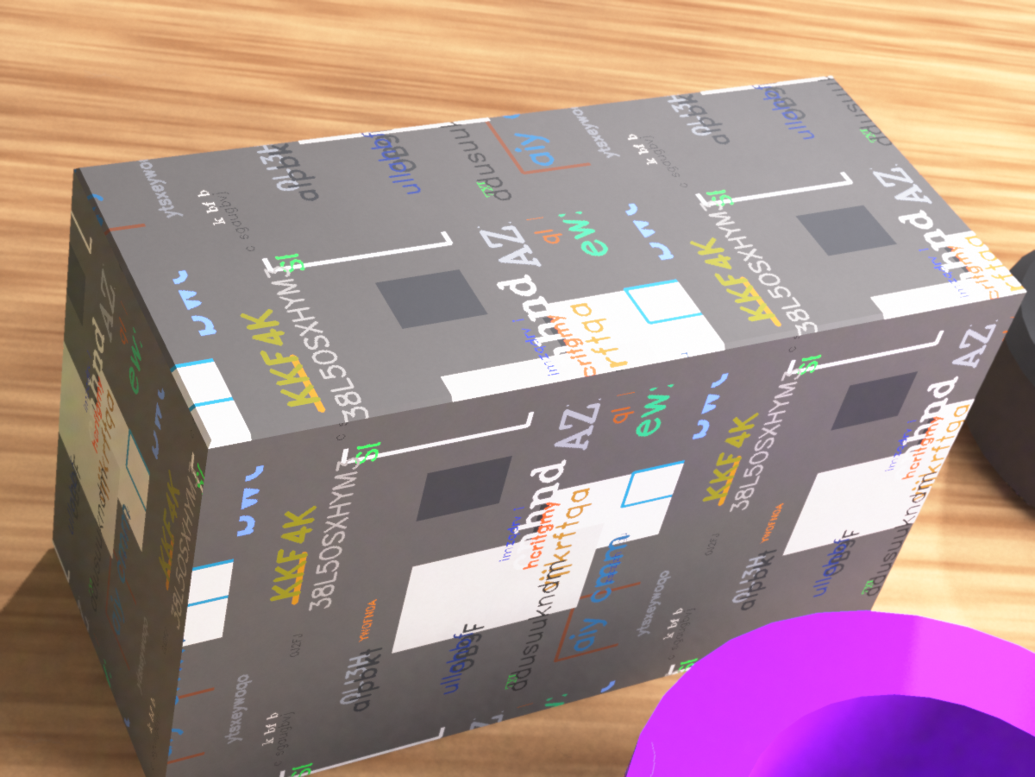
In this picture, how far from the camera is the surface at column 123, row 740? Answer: 38 cm
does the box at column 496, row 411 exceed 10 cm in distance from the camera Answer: yes
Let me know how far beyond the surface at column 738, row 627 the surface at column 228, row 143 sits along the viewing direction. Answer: 10 cm
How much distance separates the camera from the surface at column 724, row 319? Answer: 35 cm
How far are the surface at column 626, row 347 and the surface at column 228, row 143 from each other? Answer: 21 cm
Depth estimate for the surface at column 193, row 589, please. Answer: 32 cm
